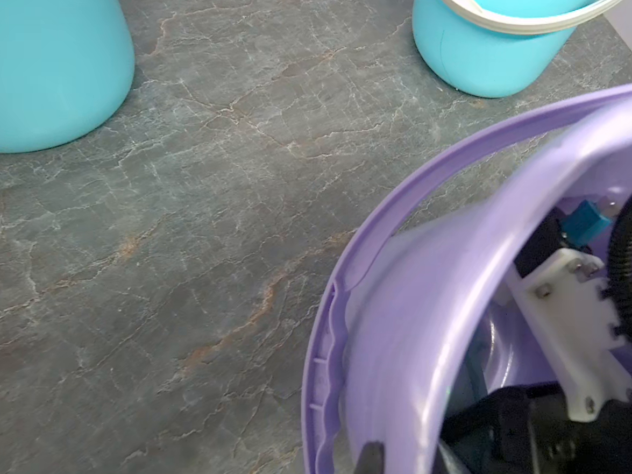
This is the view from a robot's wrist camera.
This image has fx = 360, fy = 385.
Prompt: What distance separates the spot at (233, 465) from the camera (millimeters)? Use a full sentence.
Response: The range from the camera to the spot at (233, 465) is 257 millimeters.

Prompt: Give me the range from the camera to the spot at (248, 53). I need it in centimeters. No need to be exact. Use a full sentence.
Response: The z-distance from the camera to the spot at (248, 53) is 41 centimeters.

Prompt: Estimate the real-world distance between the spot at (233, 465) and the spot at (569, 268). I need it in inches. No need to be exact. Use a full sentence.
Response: A straight line from the spot at (233, 465) to the spot at (569, 268) would be 10 inches long.

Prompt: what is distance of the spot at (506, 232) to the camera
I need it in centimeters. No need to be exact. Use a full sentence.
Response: The range from the camera to the spot at (506, 232) is 7 centimeters.

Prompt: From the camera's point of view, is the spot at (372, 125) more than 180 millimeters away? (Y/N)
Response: Y

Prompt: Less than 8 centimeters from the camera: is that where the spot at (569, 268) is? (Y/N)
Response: N

